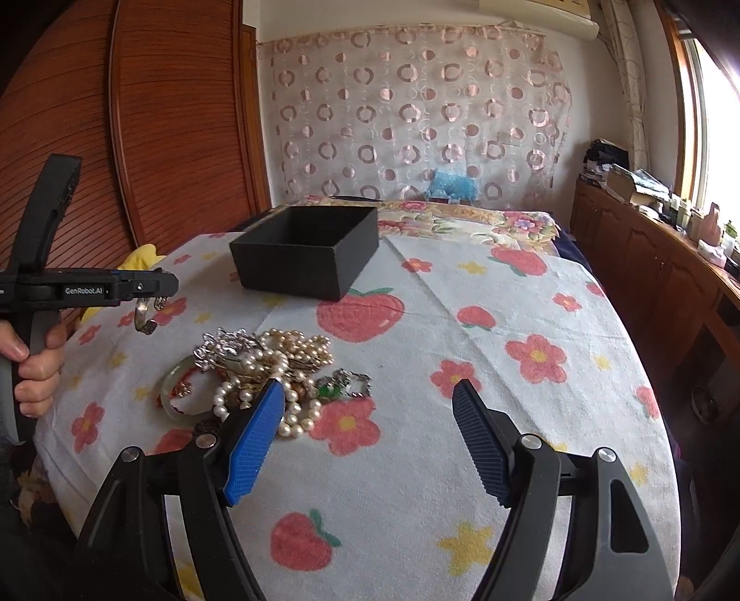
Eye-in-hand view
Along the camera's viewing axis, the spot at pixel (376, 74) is 1.524 m out.
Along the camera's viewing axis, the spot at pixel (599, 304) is 0.244 m out.
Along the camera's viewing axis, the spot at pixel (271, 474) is 0.138 m out.
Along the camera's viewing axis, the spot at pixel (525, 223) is 1.165 m out.
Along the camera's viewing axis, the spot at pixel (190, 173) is 0.892 m out.
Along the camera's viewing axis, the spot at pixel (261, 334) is 0.239 m out.
